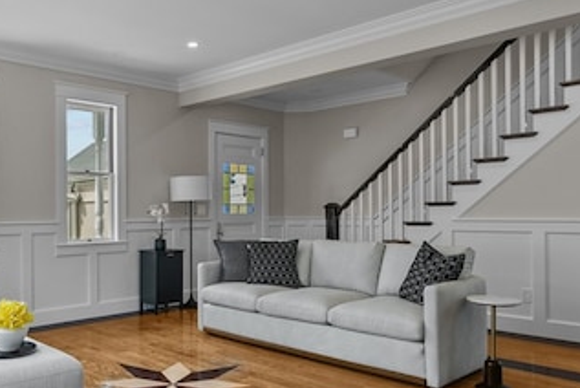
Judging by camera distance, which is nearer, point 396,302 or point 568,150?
point 396,302

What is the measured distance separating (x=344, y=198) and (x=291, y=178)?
0.85 meters

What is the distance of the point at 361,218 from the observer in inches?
262

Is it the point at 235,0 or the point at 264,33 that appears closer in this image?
the point at 235,0

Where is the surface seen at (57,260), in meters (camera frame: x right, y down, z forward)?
(-2.26, 0.65, 5.24)

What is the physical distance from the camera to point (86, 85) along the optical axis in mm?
5529

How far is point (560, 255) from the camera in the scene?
17.0 ft

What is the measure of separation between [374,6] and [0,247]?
371cm

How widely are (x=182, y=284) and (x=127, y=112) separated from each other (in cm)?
197

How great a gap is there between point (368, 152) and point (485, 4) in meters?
3.34

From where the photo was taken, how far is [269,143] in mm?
7846

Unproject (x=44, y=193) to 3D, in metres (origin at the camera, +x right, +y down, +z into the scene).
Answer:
(-2.35, -0.01, 5.15)

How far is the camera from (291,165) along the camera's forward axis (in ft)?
26.5

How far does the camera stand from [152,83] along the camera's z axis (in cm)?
612

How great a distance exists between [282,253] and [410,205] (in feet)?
5.91

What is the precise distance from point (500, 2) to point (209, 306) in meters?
3.17

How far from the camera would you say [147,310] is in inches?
238

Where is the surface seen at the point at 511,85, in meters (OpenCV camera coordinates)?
(1.99, -1.01, 5.79)

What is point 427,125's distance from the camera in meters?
6.16

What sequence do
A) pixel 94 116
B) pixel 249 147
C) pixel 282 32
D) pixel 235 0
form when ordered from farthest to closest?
1. pixel 249 147
2. pixel 94 116
3. pixel 282 32
4. pixel 235 0

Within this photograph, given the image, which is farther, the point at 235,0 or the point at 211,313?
the point at 211,313

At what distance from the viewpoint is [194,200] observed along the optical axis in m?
6.25

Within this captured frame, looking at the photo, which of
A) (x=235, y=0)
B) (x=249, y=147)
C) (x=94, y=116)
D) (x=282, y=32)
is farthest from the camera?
(x=249, y=147)
